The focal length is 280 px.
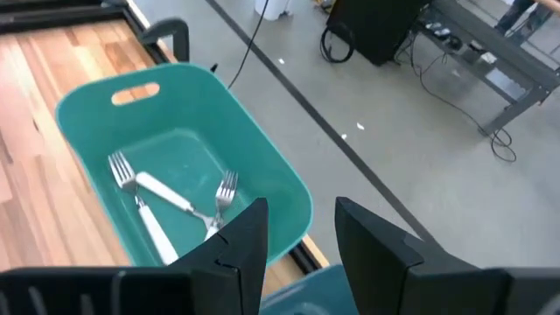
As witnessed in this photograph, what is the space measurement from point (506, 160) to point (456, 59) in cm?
86.9

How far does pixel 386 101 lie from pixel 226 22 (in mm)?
1322

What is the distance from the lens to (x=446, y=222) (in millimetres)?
1619

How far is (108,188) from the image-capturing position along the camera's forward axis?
36.3 cm

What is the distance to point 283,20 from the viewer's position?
7.690 feet

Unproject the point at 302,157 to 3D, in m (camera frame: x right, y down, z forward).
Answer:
(0.132, -0.013, 1.594)

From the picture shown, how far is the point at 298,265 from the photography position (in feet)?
1.263

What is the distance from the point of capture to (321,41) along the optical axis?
7.035 ft

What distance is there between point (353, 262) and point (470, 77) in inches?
126.23

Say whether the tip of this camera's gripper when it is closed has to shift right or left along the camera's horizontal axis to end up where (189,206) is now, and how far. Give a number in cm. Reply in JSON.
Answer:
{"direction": "left", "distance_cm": 13.1}

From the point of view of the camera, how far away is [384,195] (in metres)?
1.601

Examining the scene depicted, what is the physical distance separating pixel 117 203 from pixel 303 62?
192.7 cm

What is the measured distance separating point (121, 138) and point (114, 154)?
0.077 ft

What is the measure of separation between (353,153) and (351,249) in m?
1.681

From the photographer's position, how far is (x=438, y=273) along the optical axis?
0.051 m

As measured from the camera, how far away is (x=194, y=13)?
6.783 feet

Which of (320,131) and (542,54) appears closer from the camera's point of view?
(320,131)

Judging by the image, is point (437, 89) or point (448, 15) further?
point (437, 89)

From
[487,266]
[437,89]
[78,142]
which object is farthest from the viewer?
[437,89]

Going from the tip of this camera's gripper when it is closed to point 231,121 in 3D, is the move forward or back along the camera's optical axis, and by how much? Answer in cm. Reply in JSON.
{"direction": "forward", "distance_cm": 27.0}

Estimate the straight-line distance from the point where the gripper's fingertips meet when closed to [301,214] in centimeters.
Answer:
21.3

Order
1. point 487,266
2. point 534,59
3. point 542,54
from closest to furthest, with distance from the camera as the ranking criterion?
1. point 487,266
2. point 534,59
3. point 542,54

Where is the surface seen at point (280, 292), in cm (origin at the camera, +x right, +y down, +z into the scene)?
(0.2, 11.9, 25.3)

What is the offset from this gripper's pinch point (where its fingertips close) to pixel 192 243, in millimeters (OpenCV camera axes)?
(-122, 90, 256)

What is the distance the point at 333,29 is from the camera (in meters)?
2.268

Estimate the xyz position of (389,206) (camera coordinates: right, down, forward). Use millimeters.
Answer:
(613, 262, 1564)
